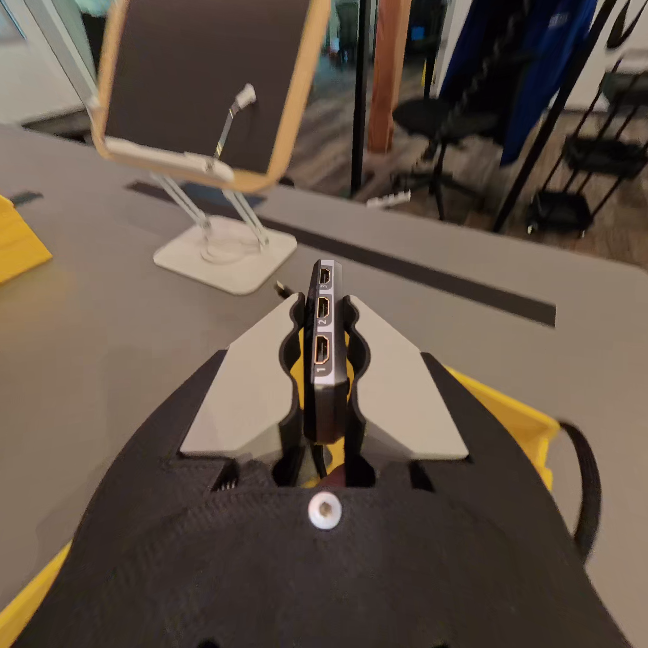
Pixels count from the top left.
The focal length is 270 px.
**Question:** What depth would a depth sensor at the camera report for the surface at <215, 491> (cm)?
**Answer:** The surface at <215, 491> sits 5.6 cm from the camera.

**Question:** Give me the depth of the surface at <630, 189>. (Unit: cm)
**Answer:** The surface at <630, 189> sits 194.8 cm from the camera.

**Question:** Report the depth value at the surface at <274, 149>. (Unit: cm)
**Answer:** The surface at <274, 149> sits 29.4 cm from the camera.

**Question:** Straight-line distance, the surface at <60, 526> to the surface at <359, 215> (cm)?
**Answer:** The direct distance between the surface at <60, 526> and the surface at <359, 215> works out to 60.2 cm.

**Question:** What's the depth to the surface at <359, 215> (cm)?
**Answer:** Looking through the camera, the surface at <359, 215> is about 56.3 cm away.

**Question:** Give the depth of the surface at <390, 128> relative to the camera. (Unit: cm)
**Answer:** From the viewpoint of this photo, the surface at <390, 128> is 238.3 cm away.

**Question:** Checking: how far is the surface at <400, 380> from my camera right now (cm)?
**Answer:** The surface at <400, 380> appears at a camera distance of 8.3 cm.

**Question:** What's the 3D distance the surface at <215, 491> to the surface at <630, 189> (cm)?
**Answer:** In the real scene, the surface at <215, 491> and the surface at <630, 189> are separated by 308.0 cm, point to point.

